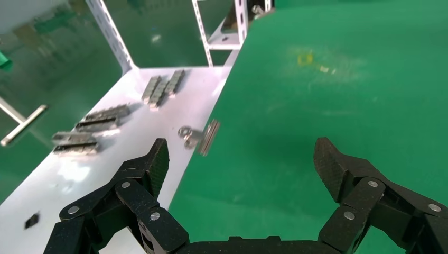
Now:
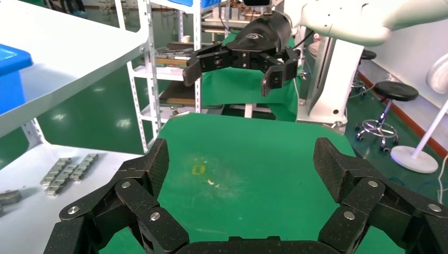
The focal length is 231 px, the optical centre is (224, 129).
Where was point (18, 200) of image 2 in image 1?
[128, 113]
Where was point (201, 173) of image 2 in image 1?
[309, 62]
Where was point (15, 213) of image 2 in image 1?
[129, 123]
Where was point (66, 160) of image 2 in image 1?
[157, 77]
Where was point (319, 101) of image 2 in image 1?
out of view
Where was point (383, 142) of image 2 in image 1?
out of view
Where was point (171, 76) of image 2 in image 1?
out of view
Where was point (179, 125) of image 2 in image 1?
[267, 23]
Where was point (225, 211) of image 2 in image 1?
[352, 94]
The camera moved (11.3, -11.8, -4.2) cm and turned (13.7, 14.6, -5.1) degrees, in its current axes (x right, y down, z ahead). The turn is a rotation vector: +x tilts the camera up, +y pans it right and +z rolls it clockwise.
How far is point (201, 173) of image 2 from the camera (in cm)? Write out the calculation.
In image 1: (309, 62)
Lens distortion: small
Corrected for the turn = (309, 62) rotated by (-13.7, -14.6, 5.1) degrees = (247, 126)
Parallax in y = 126 - 173 = -47 px
Pixels from centre = 126 - 129 = -3 px
Depth = (focal length × move down - pixels from centre × move ahead) / parallax = (231 × (-11.8) - (-3) × (-4.2)) / (-47) = (-2725.8 - 12.6) / (-47) = -2738.4 / (-47) = 58.3 cm
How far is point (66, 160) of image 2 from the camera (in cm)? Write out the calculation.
In image 1: (157, 77)
Lens distortion: small
Corrected for the turn = (157, 77) rotated by (-13.7, -14.6, 5.1) degrees = (93, 122)
Parallax in y = 122 - 160 = -38 px
Pixels from centre = 122 - 129 = -7 px
Depth = (focal length × move down - pixels from centre × move ahead) / parallax = (231 × (-11.8) - (-7) × (-4.2)) / (-38) = (-2725.8 - 29.4) / (-38) = -2755.2 / (-38) = 72.5 cm
